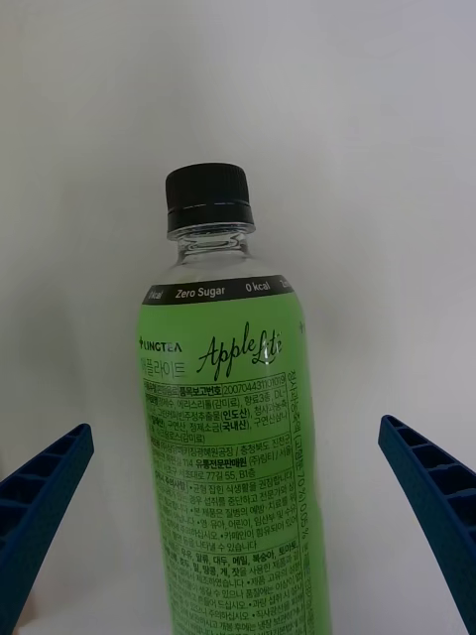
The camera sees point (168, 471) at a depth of 12.7cm.
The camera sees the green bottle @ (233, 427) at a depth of 11.8cm.
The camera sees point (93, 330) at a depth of 17.4cm.
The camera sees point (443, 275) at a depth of 19.1cm.
